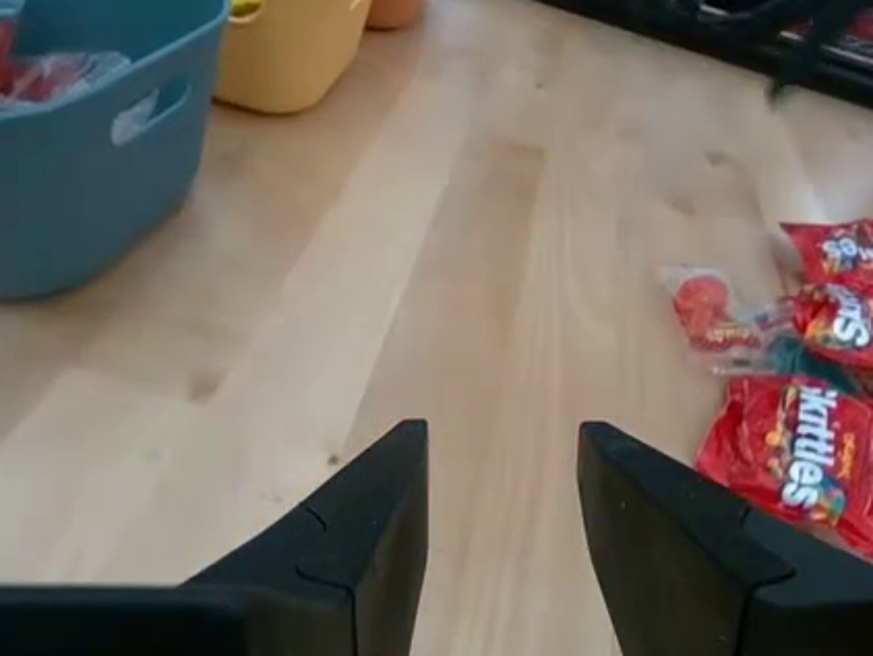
Within the frame, could more equal-width items be lined up side by side to the left of the teal bin at (5, 201) than to its right?
no

Suppose the arm on whichever side of the frame is closer handles the teal bin at (5, 201). Is that the right-side arm?
no

